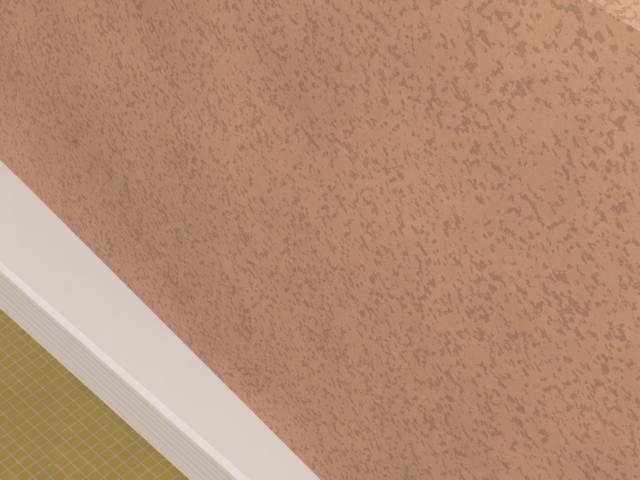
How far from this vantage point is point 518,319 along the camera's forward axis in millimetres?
301

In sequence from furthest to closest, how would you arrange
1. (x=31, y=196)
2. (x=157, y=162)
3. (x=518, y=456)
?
(x=31, y=196), (x=157, y=162), (x=518, y=456)

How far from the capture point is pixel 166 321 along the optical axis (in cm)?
48.0

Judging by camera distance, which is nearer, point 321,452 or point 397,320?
point 397,320

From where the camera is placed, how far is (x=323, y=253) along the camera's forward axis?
0.361m

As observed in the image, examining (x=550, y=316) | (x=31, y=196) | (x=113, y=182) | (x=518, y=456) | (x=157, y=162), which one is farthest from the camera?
(x=31, y=196)

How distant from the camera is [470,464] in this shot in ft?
1.146

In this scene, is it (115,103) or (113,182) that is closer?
(115,103)

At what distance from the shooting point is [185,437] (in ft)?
1.481

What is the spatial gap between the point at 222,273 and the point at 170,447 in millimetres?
79

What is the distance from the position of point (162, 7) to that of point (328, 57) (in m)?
0.075

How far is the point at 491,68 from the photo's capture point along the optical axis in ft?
0.878

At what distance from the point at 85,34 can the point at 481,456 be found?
0.590 ft

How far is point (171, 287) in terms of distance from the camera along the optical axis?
461mm

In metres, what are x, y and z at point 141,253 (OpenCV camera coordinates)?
(-0.061, 0.005, 0.469)

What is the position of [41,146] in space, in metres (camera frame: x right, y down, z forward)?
(-0.102, -0.034, 0.501)

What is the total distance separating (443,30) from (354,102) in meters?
0.044

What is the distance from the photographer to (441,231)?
0.309 metres

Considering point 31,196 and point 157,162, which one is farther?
point 31,196

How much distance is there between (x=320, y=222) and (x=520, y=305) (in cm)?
7.4

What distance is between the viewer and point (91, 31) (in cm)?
41.6

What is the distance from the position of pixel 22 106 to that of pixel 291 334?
0.158 metres

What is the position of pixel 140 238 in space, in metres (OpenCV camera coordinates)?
(-0.061, -0.001, 0.463)
